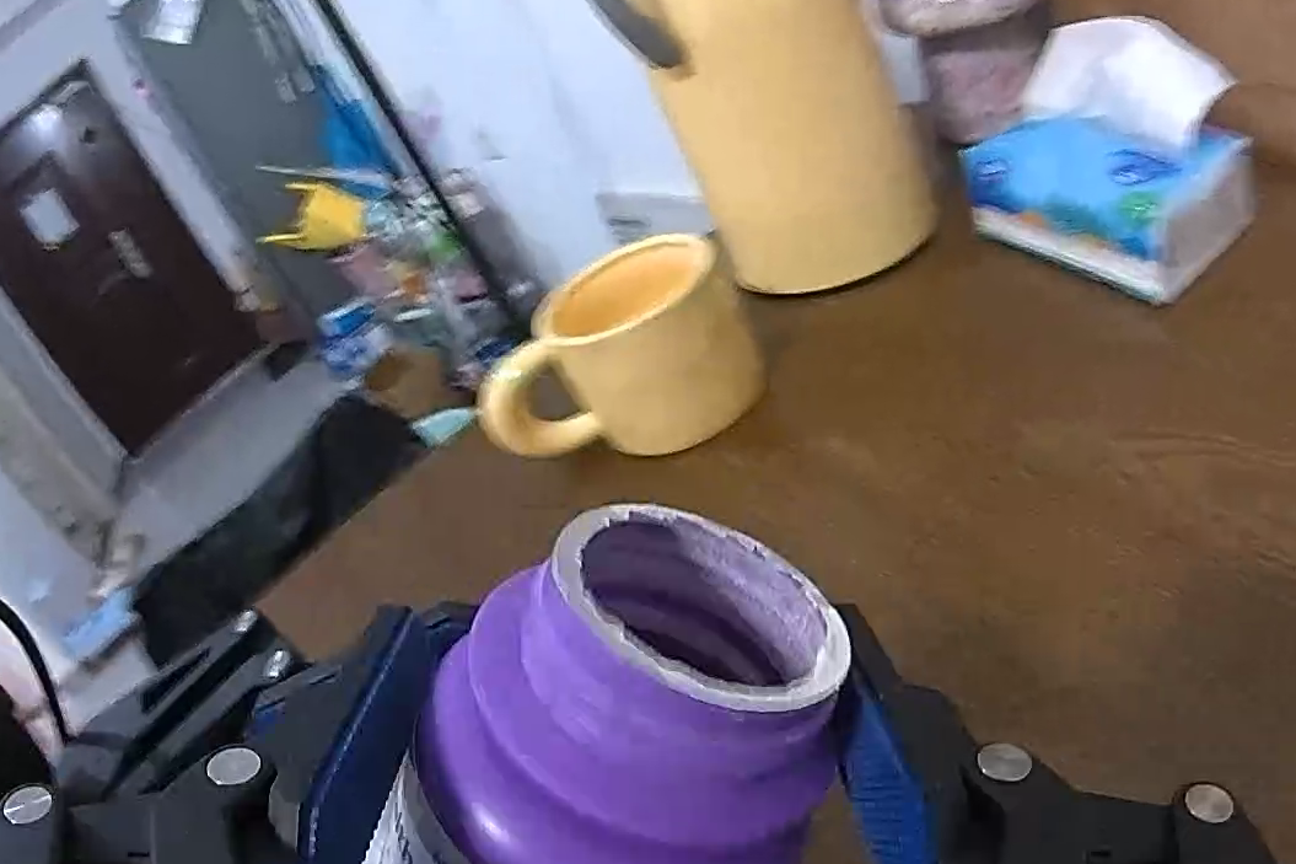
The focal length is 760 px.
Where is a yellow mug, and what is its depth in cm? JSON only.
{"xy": [645, 334], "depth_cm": 33.7}
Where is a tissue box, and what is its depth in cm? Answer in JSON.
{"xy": [1075, 191], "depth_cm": 30.3}
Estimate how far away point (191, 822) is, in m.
0.06
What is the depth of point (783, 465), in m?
0.33
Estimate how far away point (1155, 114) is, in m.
0.27
